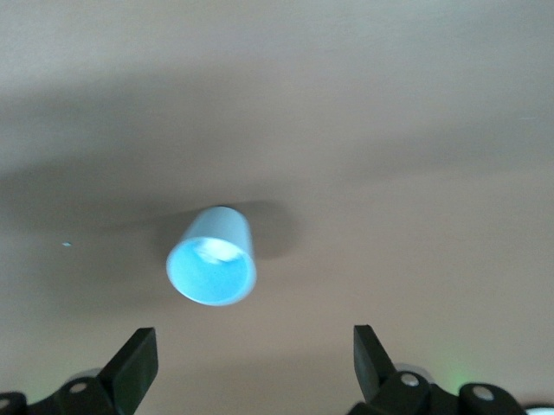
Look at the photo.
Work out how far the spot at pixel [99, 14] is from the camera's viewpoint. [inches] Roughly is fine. 11 inches or so.
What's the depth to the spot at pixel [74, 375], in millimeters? Approximately 479 millimeters.
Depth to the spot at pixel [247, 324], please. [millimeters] Looks like 442 millimeters.
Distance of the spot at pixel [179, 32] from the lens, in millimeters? About 283 millimeters.
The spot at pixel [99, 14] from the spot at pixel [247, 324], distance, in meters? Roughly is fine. It's about 0.37 meters.
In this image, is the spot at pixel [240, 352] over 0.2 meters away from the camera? Yes
